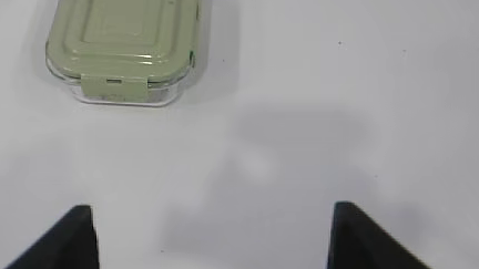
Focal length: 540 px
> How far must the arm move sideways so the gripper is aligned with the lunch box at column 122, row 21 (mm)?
58 millimetres to the left
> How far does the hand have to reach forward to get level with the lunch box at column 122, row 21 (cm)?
28.9 centimetres
